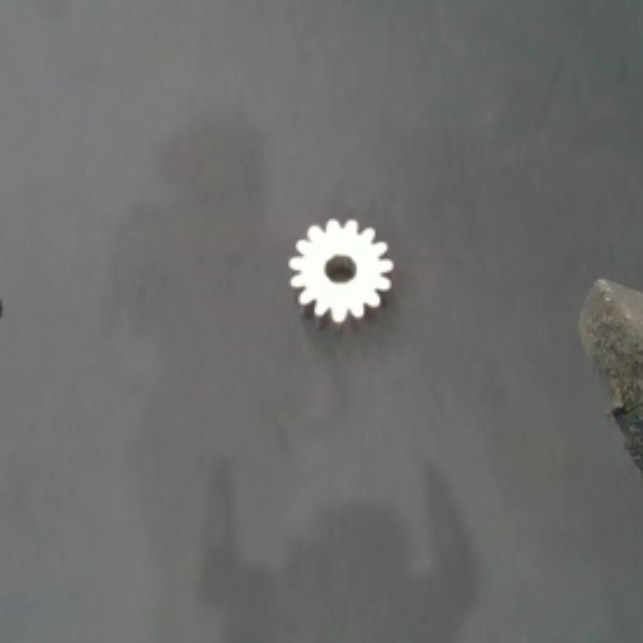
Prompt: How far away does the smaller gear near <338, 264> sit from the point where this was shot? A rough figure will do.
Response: The camera is separated from the smaller gear near <338, 264> by 39 centimetres.

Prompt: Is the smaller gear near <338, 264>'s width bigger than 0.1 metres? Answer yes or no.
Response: no

